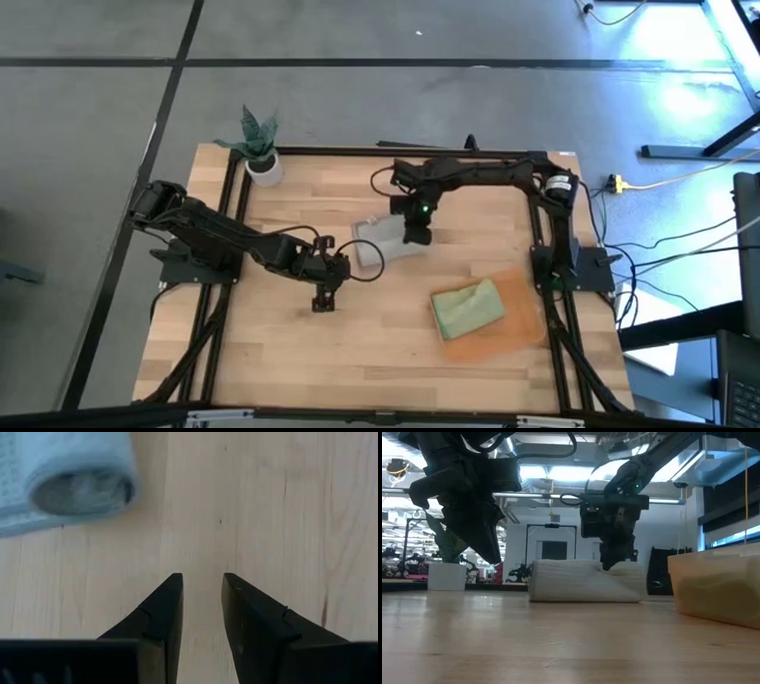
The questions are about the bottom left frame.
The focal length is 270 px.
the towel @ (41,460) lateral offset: Left 75 millimeters
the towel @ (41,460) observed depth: 132 millimeters
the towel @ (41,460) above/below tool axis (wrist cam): Up 48 millimeters
